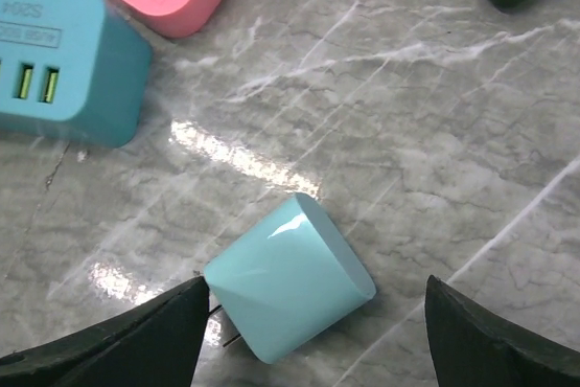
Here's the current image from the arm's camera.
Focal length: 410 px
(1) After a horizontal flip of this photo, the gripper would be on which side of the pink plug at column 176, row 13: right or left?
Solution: left
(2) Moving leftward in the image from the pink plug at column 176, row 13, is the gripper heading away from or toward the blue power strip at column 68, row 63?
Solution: toward
